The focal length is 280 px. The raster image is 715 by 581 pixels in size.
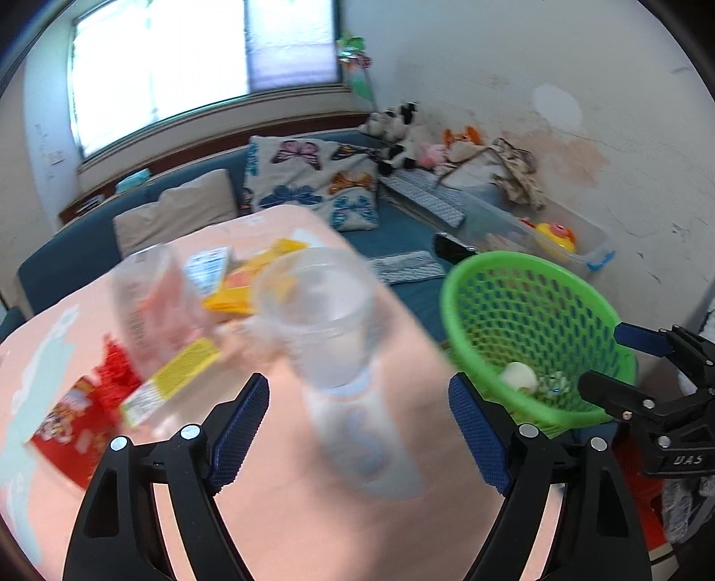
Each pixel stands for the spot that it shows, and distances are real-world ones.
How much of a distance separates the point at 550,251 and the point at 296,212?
0.589m

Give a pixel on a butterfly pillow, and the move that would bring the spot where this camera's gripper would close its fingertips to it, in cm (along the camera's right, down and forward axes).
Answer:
(313,178), offset (-18.0, -55.9, 92.5)

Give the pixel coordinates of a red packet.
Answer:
(81,416)

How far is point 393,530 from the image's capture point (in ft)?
0.458

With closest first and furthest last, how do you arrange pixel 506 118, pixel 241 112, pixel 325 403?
pixel 325 403, pixel 506 118, pixel 241 112

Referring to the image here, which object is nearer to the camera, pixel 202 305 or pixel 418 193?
pixel 202 305

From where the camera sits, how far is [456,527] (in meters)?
0.135

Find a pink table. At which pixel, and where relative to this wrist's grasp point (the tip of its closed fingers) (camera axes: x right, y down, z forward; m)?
(277, 514), offset (-0.056, 0.115, 0.018)

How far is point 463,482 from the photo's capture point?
0.162 metres

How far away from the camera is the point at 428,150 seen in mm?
1030

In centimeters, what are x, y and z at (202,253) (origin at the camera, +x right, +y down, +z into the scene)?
(-21.5, -7.1, 33.6)

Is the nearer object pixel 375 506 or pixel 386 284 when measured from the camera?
pixel 375 506

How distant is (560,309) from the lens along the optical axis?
0.342 m

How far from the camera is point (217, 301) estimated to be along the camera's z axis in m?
0.252

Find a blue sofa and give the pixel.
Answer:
(402, 232)

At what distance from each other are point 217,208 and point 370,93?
1090 mm

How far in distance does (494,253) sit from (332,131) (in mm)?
1262

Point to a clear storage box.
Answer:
(559, 232)

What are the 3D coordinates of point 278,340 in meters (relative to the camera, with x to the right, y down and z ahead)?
(-0.053, 0.024, 0.181)

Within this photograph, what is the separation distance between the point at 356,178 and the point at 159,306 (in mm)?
1098

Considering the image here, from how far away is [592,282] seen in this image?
667mm

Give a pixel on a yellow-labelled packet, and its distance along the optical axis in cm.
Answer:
(174,385), 17.0 cm

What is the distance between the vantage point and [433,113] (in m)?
1.039
